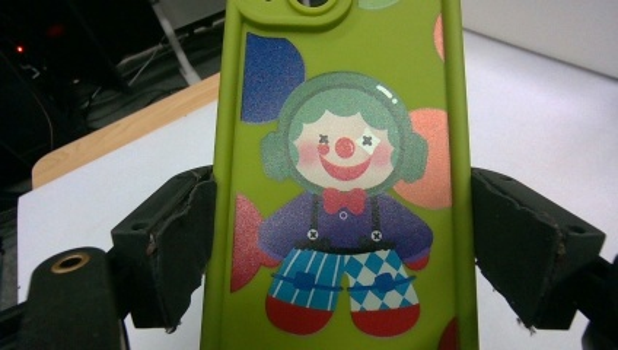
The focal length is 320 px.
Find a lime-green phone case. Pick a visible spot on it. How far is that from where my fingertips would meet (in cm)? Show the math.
Where the fingertips would meet: at (336, 196), depth: about 11.4 cm
Lime-green phone case: at (340, 273), depth: about 7.9 cm
Forward = object depth - fingertip depth = 7.9 - 11.4 = -3.5 cm
Right of the fingertips: about -0.2 cm
Down from the fingertips: about 1.7 cm
Total distance = sqrt(forward^2 + right^2 + down^2) = sqrt((-3.5)^2 + (-0.2)^2 + 1.7^2) = 3.9 cm
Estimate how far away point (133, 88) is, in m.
1.706
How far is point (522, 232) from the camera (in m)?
0.065
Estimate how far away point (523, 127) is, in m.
0.301
